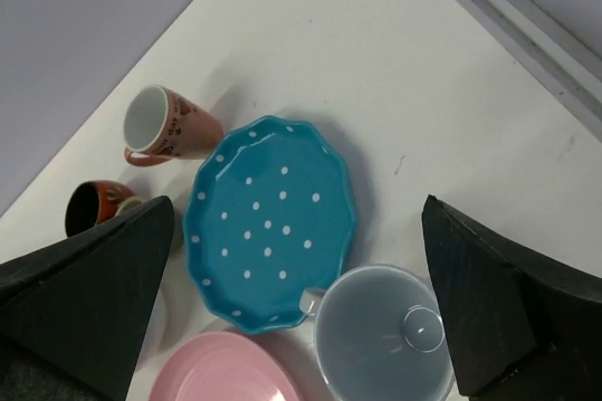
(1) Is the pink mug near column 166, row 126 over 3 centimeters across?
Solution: yes
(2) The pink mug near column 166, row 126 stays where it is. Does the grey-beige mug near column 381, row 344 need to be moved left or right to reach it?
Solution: left
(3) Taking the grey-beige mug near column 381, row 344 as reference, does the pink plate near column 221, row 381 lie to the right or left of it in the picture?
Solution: left
